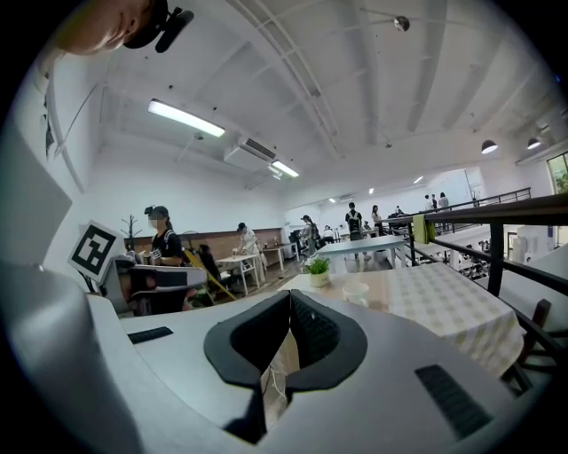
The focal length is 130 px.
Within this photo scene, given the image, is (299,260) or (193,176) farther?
(299,260)

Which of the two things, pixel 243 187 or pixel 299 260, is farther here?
pixel 299 260

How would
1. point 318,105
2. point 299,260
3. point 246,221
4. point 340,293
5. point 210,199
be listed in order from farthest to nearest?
point 299,260
point 246,221
point 210,199
point 318,105
point 340,293

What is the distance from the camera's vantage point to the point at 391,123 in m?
2.430

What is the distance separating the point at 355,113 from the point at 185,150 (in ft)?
12.324

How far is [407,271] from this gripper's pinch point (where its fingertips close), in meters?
0.853

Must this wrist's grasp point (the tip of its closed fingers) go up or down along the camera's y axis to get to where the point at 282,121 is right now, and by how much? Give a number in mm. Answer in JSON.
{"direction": "up", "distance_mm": 2300}

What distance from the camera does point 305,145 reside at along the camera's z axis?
3387 millimetres

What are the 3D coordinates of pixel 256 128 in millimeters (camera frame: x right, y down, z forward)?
(-694, -2118, 2443)

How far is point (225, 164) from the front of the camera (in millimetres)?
3085

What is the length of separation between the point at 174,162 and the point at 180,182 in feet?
1.599

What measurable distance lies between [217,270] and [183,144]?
261.8 centimetres

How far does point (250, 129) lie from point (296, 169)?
2060 millimetres

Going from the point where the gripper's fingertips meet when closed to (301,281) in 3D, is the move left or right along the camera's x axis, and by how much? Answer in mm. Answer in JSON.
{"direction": "right", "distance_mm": 93}

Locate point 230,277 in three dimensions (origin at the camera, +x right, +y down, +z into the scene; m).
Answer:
(-1.093, 0.957, 2.316)

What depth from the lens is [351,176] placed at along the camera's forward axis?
158.81 inches

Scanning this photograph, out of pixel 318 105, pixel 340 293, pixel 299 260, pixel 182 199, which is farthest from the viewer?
pixel 299 260

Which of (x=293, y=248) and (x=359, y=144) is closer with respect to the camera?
(x=359, y=144)

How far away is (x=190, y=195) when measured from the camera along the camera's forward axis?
8.589 feet

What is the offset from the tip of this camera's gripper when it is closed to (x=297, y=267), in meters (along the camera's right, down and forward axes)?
(0.300, 1.229, 4.055)

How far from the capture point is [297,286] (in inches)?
30.62

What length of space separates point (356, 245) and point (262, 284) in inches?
88.77

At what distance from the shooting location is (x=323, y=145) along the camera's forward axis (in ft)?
11.380

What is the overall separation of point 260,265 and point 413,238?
299.5cm

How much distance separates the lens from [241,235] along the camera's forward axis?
334.7 centimetres

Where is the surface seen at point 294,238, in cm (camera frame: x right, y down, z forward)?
(23.1, 44.6, 542.5)

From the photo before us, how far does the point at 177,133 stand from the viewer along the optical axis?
1774 mm
